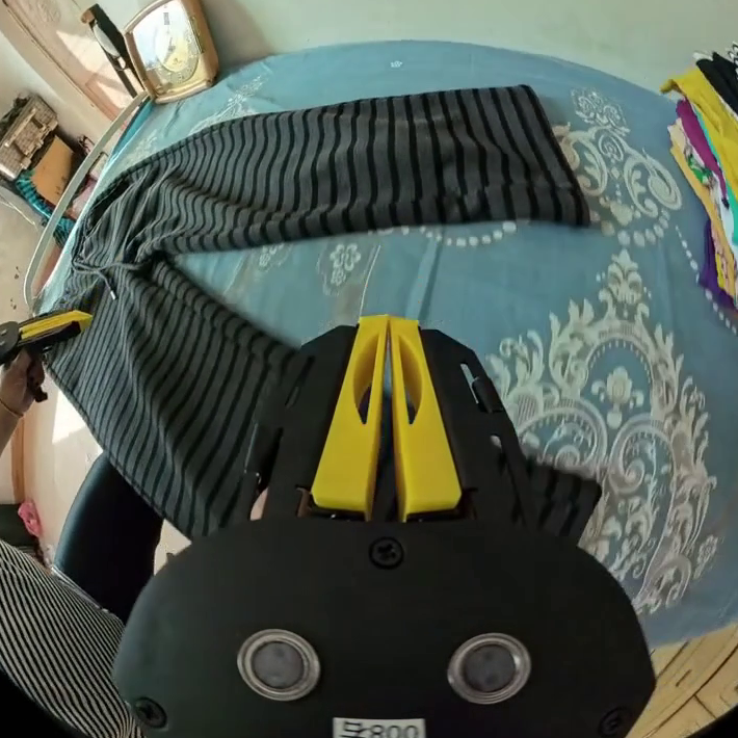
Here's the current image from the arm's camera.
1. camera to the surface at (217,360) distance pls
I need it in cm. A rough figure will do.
Estimated at 37 cm.
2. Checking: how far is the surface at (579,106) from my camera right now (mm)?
Around 288 mm.
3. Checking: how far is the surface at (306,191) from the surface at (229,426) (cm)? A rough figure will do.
It comes to 34 cm.
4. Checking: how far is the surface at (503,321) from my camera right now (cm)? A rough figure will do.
30 cm.
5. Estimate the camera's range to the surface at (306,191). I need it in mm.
The depth is 371 mm.
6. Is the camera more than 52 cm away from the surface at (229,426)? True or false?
False
